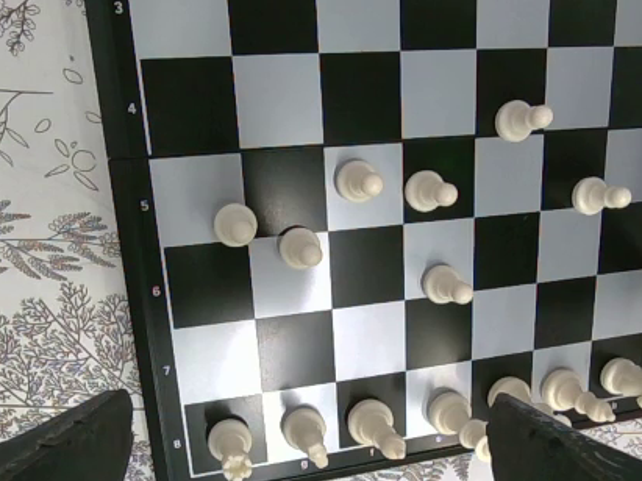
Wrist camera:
### Does moving the cream-white rook at (358, 180) a short way to the left in the image take it farther from the white pawn at (517, 117)?
(A) no
(B) yes
(B)

### In a left-right mirrored copy of the photo, which side of the cream-white rook at (358, 180) is the white pawn at (517, 117) on, left or right?
(A) right
(B) left
(B)

